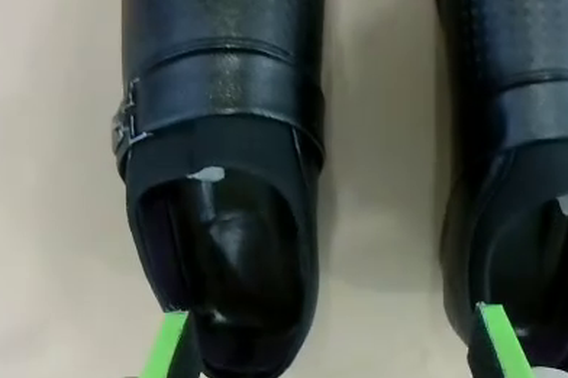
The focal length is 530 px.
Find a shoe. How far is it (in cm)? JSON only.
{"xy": [219, 122], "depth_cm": 15.8}
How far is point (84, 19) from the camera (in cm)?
23.0
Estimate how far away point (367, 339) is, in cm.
31.0
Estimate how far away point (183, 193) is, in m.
0.21
